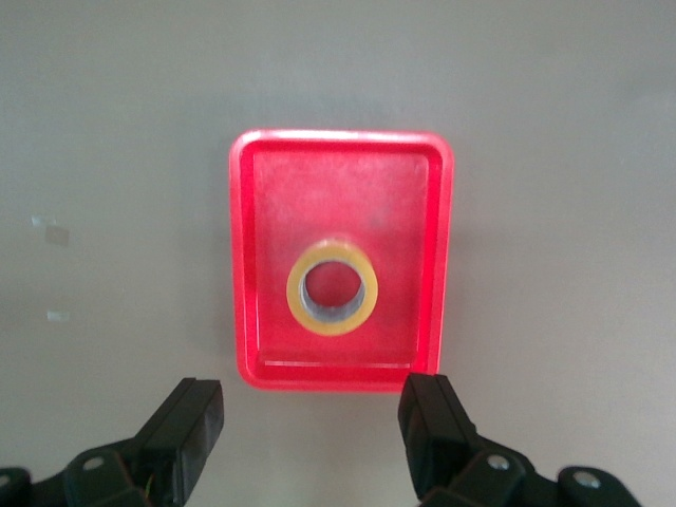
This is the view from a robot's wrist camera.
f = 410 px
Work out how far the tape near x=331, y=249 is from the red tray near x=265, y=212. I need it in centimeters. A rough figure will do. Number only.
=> 10
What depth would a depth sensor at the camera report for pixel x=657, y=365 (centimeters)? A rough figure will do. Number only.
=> 56
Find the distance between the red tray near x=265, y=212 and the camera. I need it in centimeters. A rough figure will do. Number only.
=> 52
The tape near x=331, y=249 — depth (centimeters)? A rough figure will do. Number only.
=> 48
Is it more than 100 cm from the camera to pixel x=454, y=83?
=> No
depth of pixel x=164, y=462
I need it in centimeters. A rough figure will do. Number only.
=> 13
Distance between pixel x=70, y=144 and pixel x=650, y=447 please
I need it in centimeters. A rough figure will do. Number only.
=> 89
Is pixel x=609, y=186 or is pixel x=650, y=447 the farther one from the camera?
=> pixel x=650, y=447
